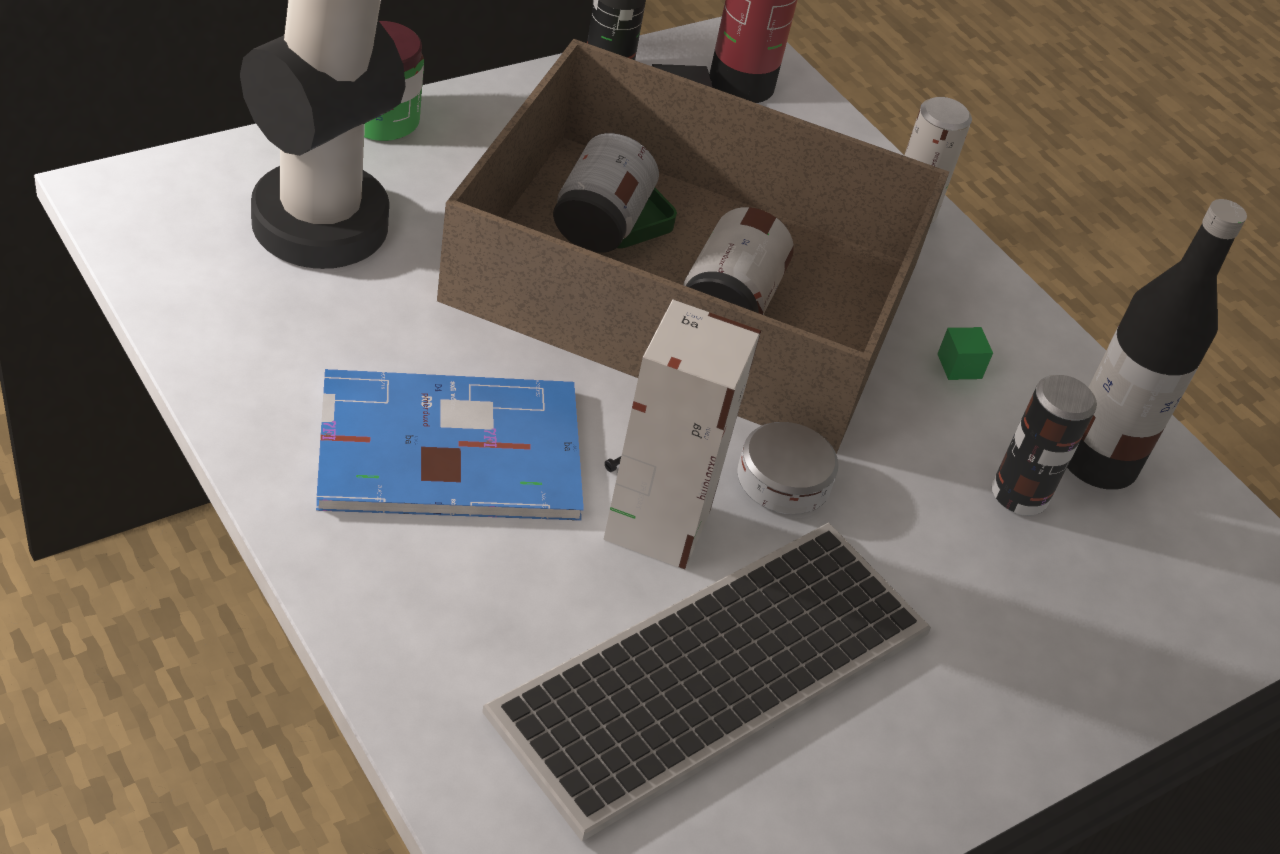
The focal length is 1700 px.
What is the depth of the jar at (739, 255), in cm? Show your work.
Actual span ≈ 7.7 cm
Edges: (708, 240), (781, 276)
Apparent span = √((781 - 708)² + (276 - 240)²) = 81 px
Depth = focal length × actual span / apparent span = 1700 × 7.7 / 81 = 161.6 cm
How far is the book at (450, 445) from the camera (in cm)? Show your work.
Actual span ≈ 22.1 cm
Edges: (320, 439), (578, 451)
Apparent span = √((578 - 320)² + (451 - 439)²) = 258 px
Depth = focal length × actual span / apparent span = 1700 × 22.1 / 258 = 145.6 cm
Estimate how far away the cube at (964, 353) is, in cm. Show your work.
Actual span ≈ 5.3 cm
Edges: (937, 353), (992, 353)
Apparent span = 992 - 937 = 55 px
Depth = focal length × actual span / apparent span = 1700 × 5.3 / 55 = 163.8 cm
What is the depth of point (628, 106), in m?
1.74
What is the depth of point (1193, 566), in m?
1.51
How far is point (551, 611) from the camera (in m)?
1.37
